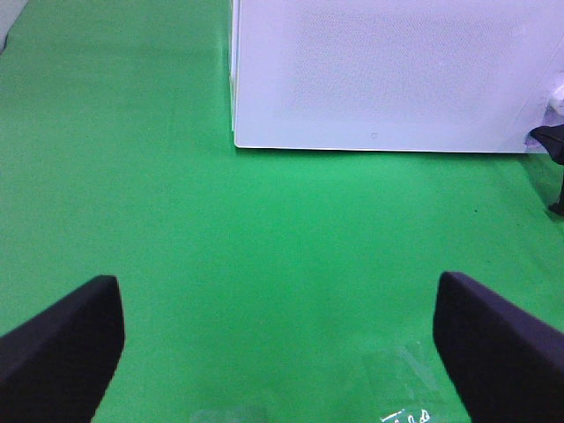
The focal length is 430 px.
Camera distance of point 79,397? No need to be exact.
About 4 in.
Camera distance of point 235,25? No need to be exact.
About 17 in.
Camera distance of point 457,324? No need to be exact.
About 4 in.
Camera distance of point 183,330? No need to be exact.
About 15 in.
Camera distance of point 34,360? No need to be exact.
About 3 in.
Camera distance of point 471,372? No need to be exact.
About 4 in.
